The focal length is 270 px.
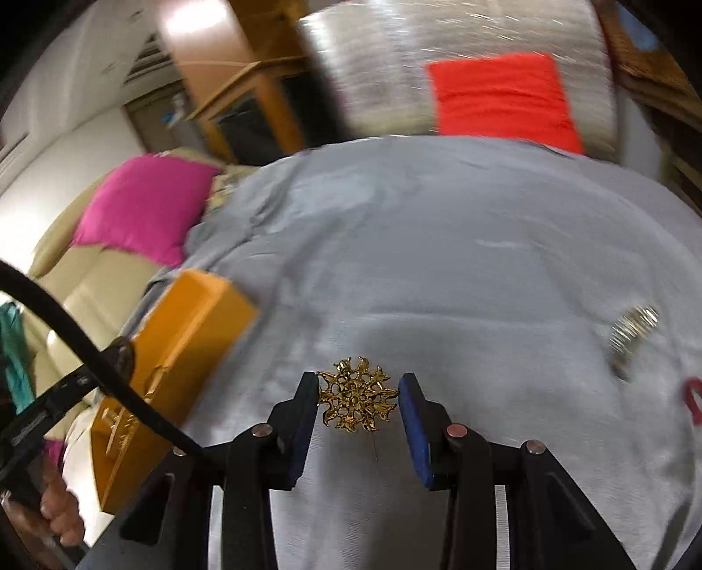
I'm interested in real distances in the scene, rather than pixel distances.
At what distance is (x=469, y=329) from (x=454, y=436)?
0.160 metres

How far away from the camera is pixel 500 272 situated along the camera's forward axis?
0.811 ft

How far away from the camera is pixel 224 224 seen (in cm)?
57.9

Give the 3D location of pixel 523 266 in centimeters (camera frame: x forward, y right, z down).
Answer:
(23.9, 17.5, -4.4)

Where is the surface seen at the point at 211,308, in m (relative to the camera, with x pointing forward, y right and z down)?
(0.257, -0.153, 0.000)

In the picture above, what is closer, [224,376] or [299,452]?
[299,452]

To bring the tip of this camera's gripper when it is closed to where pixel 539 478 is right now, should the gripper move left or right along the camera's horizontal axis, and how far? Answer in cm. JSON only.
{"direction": "right", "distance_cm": 5.0}

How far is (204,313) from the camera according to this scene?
255 mm

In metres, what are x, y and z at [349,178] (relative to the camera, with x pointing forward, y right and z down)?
(0.503, -0.011, -0.264)

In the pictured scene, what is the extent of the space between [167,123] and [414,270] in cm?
507.1

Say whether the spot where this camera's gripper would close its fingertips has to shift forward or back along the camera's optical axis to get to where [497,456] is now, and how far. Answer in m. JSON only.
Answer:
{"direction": "back", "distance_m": 0.062}

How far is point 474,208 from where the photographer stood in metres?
0.344

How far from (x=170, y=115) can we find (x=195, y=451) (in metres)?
5.035

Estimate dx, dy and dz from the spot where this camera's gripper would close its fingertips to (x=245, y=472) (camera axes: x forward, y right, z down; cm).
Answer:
(-7.2, -3.0, 0.7)

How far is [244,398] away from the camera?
24.8 centimetres

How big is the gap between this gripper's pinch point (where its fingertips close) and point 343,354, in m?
0.129

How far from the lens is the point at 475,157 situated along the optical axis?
45.7 centimetres

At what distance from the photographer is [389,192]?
459 mm

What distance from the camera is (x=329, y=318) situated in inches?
11.74

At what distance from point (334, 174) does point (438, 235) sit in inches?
12.18

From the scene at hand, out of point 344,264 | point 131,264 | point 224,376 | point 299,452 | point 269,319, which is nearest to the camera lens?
point 299,452

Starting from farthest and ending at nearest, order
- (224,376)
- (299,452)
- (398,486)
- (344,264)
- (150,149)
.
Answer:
1. (150,149)
2. (344,264)
3. (224,376)
4. (398,486)
5. (299,452)

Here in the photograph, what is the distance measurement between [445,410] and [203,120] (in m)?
1.227

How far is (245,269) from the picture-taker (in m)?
0.428

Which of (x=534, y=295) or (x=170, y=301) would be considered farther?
(x=170, y=301)

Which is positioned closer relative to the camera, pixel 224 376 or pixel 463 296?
pixel 463 296

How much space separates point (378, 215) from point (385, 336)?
249 mm
